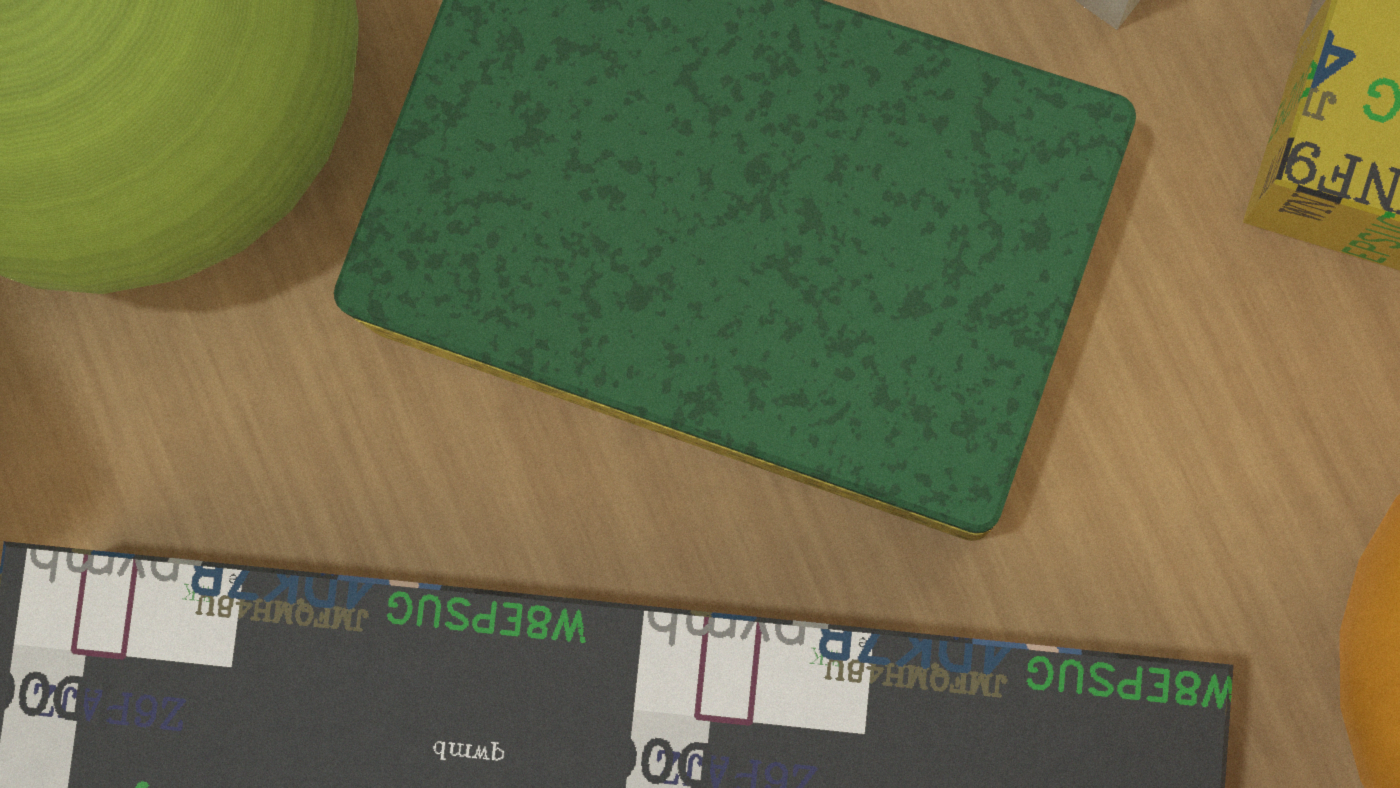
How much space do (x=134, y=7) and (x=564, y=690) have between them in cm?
11.6

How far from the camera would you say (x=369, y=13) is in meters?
0.371

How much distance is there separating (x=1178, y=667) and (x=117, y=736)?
6.25 inches

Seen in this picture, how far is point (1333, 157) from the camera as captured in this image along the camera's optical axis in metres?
0.323

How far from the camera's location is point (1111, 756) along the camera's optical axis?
30.6 centimetres

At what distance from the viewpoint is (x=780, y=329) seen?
1.085 ft

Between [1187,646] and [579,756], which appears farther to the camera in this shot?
[1187,646]

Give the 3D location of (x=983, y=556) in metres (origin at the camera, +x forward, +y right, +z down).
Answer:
(0.350, 0.047, 0.027)

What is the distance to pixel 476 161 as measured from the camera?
338 millimetres

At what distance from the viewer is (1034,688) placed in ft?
1.012

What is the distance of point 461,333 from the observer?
33.5 cm

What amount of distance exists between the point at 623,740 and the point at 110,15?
12.8 centimetres

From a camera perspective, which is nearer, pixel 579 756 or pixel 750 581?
pixel 579 756

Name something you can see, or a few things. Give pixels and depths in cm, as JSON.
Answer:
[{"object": "sponge", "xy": [747, 232], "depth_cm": 33.3}]

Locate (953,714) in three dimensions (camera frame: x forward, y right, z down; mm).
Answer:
(309, 37, 47)

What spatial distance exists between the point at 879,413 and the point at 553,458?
6.1cm

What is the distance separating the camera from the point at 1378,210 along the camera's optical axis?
1.055 feet
